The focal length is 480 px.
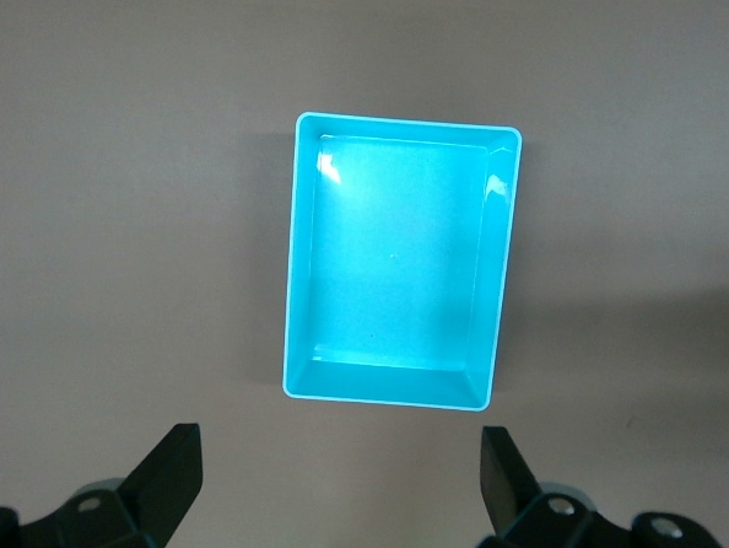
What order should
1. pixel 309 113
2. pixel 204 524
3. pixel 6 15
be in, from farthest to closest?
pixel 204 524 → pixel 6 15 → pixel 309 113

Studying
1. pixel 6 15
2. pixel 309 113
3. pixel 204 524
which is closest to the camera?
pixel 309 113

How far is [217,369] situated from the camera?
654 millimetres

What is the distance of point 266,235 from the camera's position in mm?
624

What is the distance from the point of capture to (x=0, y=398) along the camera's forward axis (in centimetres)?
66.3

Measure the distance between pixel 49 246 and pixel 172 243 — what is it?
0.538ft

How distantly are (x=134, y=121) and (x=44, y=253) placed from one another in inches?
8.46

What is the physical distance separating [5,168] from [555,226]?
71.7 cm

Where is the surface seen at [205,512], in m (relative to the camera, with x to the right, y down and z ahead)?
(-0.230, 0.346, 0.688)

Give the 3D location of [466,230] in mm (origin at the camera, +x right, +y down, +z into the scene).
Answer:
(134, -57, 620)

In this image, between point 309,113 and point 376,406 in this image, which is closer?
point 309,113

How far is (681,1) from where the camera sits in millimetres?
574

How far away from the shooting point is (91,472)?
67.9 cm

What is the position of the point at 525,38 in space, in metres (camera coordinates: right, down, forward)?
(0.200, -0.291, 0.582)

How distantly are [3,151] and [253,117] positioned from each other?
32.6 cm

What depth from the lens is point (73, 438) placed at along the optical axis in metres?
0.67

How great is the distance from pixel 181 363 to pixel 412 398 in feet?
1.05

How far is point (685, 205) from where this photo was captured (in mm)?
611

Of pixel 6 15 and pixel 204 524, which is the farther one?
pixel 204 524

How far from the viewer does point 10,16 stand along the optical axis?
1.923 feet

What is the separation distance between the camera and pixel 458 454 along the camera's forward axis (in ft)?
2.19

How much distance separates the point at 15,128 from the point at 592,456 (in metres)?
0.89

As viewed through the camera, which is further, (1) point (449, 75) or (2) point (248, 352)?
(2) point (248, 352)
